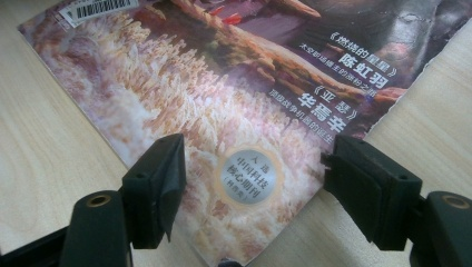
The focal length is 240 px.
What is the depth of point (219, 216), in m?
0.098
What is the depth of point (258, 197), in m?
0.100
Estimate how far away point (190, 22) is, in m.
0.140
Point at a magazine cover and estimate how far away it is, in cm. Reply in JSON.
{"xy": [263, 76], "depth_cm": 12.4}
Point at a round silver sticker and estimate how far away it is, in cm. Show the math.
Location: (248, 171)
Opposite edges: (220, 177), (275, 177)
Apparent span = 275 - 220 = 55 px
Physical span ≈ 2.3 cm
Distance = focal length × physical span / apparent span = 240 × 2.3 / 55 = 10.0 cm
